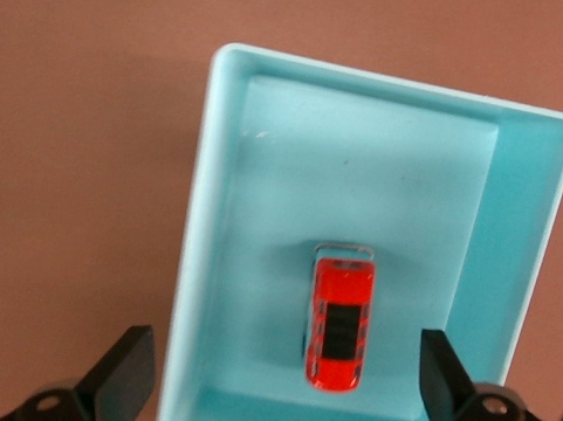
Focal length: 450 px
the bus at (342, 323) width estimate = 48 mm.
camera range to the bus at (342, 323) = 357 mm.
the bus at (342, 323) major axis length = 119 mm.
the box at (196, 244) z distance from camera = 323 mm.
